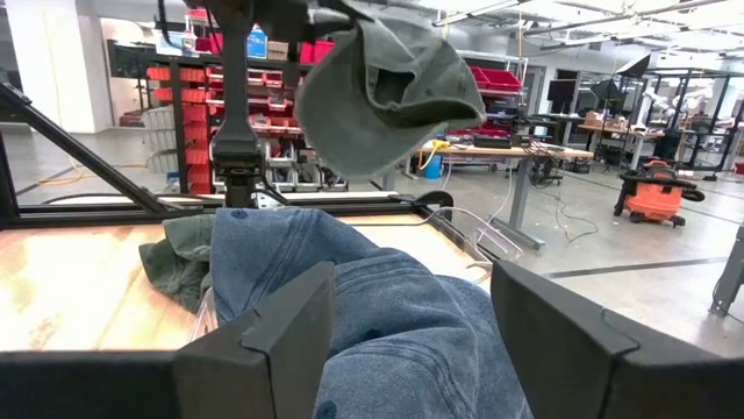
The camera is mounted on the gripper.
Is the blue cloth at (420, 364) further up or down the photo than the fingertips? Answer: In the photo, the blue cloth at (420, 364) appears further down.
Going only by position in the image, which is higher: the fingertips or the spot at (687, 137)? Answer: In the image, the spot at (687, 137) appears higher than the fingertips.
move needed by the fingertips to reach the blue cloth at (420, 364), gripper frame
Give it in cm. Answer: Right 1 centimeter, then down 9 centimeters, then forward 6 centimeters.
